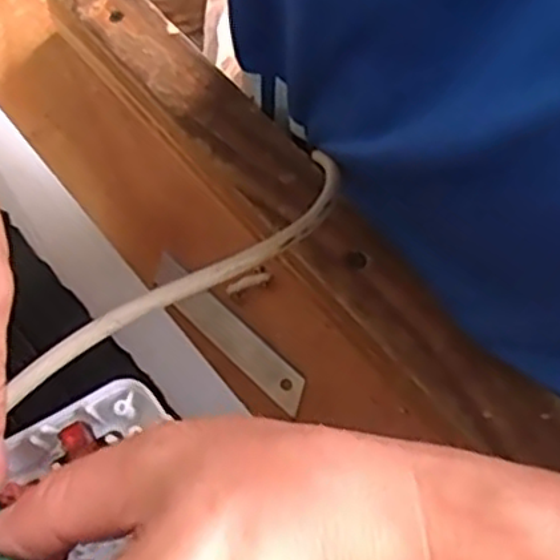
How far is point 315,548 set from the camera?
7.15 inches

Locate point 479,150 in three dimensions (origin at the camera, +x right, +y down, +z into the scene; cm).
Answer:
(6.2, -4.0, 24.9)

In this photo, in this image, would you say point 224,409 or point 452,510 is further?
point 224,409

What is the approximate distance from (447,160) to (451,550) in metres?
0.13

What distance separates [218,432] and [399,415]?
165 mm

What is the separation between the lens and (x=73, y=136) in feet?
1.42

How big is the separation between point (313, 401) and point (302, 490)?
6.60 inches

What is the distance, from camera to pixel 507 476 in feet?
0.64

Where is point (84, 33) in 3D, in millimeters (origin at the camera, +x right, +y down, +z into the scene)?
(-103, -130, 414)

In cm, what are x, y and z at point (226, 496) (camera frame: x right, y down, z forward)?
(-1.2, 5.0, 18.5)

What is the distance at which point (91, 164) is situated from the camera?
0.42 metres

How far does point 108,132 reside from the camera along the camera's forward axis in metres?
0.43

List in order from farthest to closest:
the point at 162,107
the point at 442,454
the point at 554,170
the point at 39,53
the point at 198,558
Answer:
the point at 39,53 → the point at 162,107 → the point at 554,170 → the point at 442,454 → the point at 198,558

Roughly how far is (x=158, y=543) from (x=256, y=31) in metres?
0.23

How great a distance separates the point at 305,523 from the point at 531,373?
6.14 inches

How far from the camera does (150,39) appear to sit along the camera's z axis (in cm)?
40.6

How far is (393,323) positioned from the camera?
1.069ft

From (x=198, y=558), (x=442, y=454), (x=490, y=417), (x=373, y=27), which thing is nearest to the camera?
(x=198, y=558)

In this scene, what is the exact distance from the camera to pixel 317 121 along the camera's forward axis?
1.118ft

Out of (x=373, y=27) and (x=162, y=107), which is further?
(x=162, y=107)

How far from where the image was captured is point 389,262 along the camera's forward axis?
342 mm

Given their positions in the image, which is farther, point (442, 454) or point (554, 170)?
point (554, 170)

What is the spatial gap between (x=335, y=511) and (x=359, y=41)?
6.21 inches
